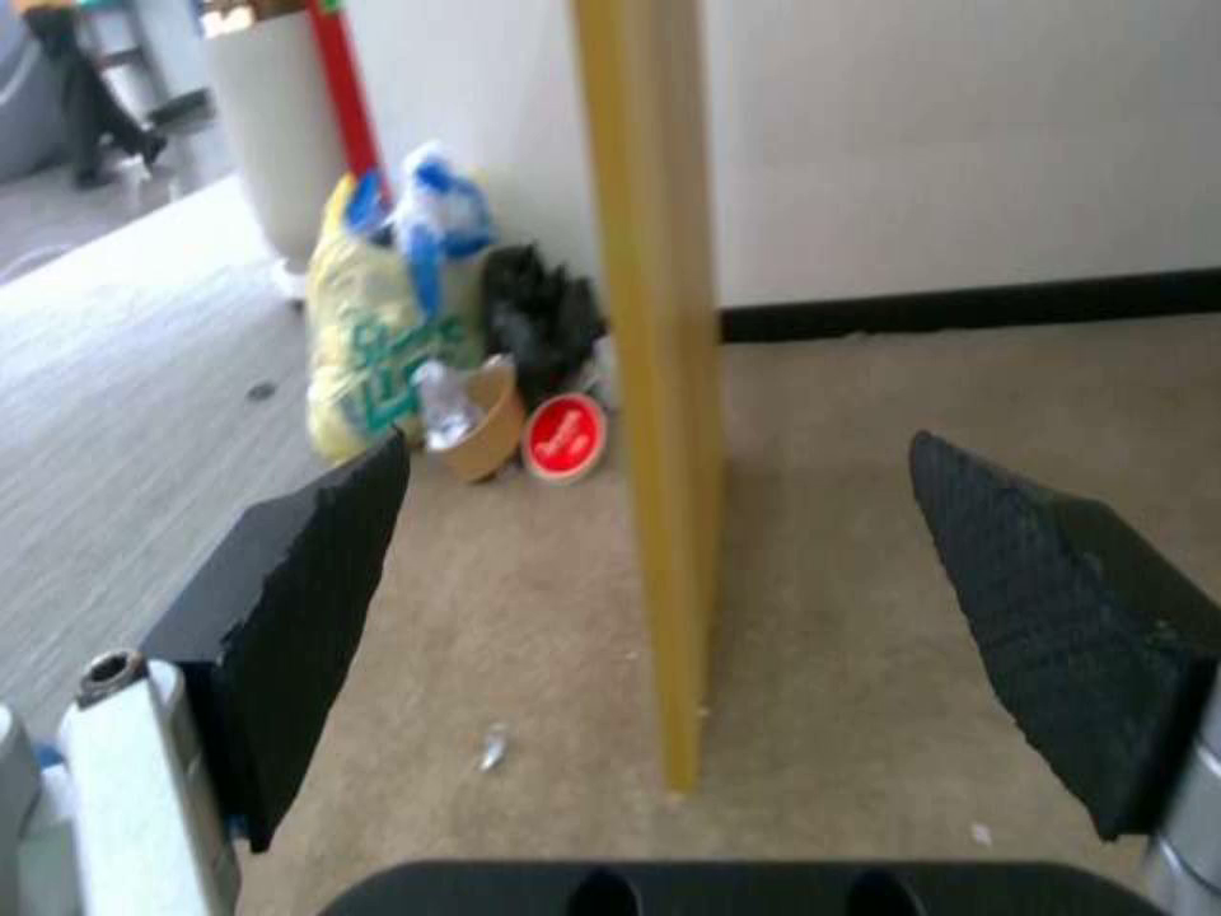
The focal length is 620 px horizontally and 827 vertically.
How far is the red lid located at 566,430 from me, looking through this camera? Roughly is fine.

89 centimeters

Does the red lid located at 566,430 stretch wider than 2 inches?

yes

